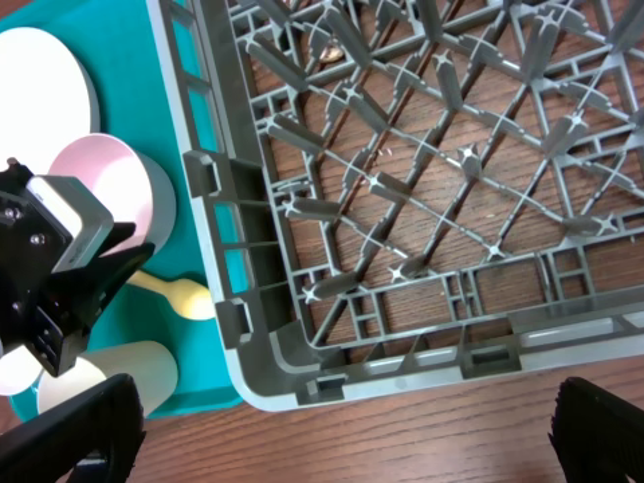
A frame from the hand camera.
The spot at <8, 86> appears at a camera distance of 46.2 centimeters.
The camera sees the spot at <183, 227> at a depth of 39.7 centimeters.
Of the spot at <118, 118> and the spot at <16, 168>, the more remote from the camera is the spot at <118, 118>.
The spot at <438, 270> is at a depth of 31.8 centimeters.
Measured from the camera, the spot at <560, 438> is 9.1 centimeters away.
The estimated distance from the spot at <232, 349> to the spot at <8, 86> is 39.7 centimeters.
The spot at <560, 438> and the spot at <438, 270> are 23.1 centimeters apart.
